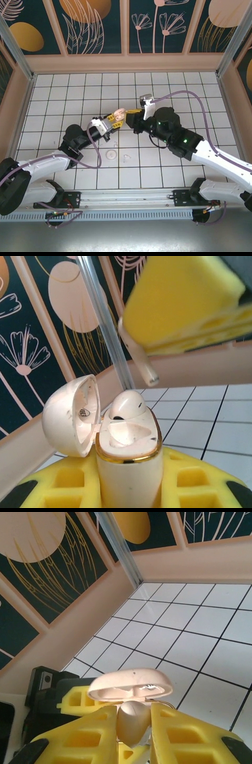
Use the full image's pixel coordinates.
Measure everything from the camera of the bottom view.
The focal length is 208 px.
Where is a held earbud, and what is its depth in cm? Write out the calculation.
Pixel: (133, 727)
Opposite edges: (134, 701), (134, 746)
Size in the image = 746 - 701 = 45 px
Physical size ≈ 1.8 cm
Distance = focal length · physical size / size in the image = 208 · 1.8 / 45 = 8.3 cm
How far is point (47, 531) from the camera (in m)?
0.630
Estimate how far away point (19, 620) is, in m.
0.627
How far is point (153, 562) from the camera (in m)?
0.778
